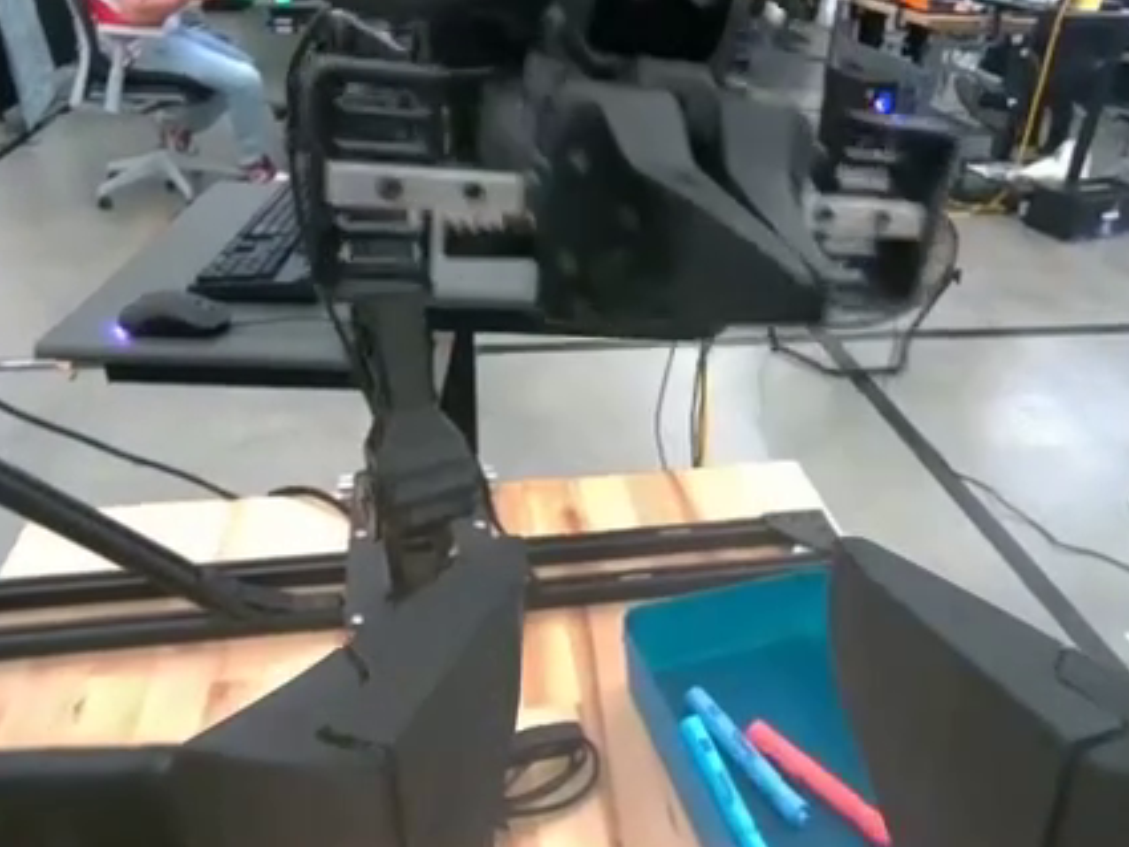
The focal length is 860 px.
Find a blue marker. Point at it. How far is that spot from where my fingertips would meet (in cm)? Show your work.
Where the fingertips would meet: pixel (682, 574), depth ≈ 10.9 cm
Blue marker: pixel (729, 739), depth ≈ 61.8 cm
Forward = object depth - fingertip depth = 61.8 - 10.9 = 50.9 cm
Right of the fingertips ≈ 8.4 cm
Down from the fingertips ≈ 20.6 cm
Straight-line distance = sqrt(forward^2 + right^2 + down^2) = sqrt(50.9^2 + 8.4^2 + 20.6^2) = 55.5 cm
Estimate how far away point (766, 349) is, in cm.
314.4
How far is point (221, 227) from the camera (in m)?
1.211
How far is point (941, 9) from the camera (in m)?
5.029
